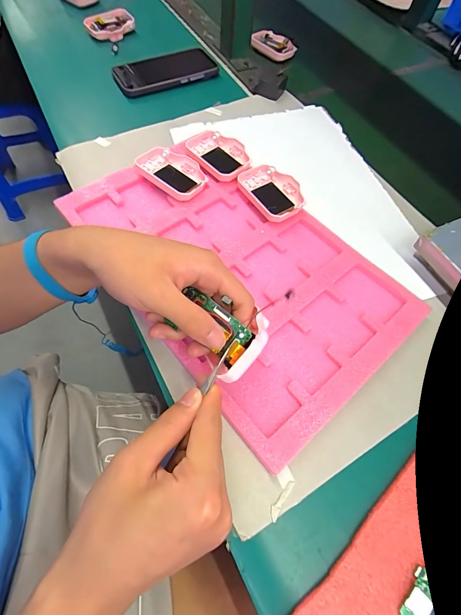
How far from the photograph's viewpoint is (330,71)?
2.084ft

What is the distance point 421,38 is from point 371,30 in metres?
0.12

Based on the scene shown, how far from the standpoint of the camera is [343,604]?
0.22 m

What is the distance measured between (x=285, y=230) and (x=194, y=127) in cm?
23.5

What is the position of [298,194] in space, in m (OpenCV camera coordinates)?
(0.084, -0.141, 0.384)

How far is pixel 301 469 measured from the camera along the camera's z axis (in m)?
0.26

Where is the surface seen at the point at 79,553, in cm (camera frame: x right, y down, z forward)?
(-8.3, 13.6, 17.1)

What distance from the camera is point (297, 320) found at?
30.9 centimetres

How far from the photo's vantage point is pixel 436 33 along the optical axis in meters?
0.67

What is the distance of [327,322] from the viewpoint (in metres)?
0.31

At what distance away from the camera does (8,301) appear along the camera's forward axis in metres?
0.31

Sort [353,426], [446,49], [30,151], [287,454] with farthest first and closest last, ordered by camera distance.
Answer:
[30,151], [446,49], [353,426], [287,454]

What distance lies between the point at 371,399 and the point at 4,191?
55.87 inches

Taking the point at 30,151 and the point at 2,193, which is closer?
the point at 2,193

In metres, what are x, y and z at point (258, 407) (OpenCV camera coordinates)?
(0.025, 0.089, 0.276)

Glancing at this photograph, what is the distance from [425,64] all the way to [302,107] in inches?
14.43

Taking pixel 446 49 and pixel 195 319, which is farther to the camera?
pixel 446 49

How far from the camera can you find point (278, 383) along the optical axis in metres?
0.29

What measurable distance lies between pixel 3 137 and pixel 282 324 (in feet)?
5.03

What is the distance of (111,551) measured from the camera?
0.17m

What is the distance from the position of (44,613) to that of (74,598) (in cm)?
1.9

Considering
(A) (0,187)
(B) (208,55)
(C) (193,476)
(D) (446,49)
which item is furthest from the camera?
(A) (0,187)

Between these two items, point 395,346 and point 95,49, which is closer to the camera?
point 395,346
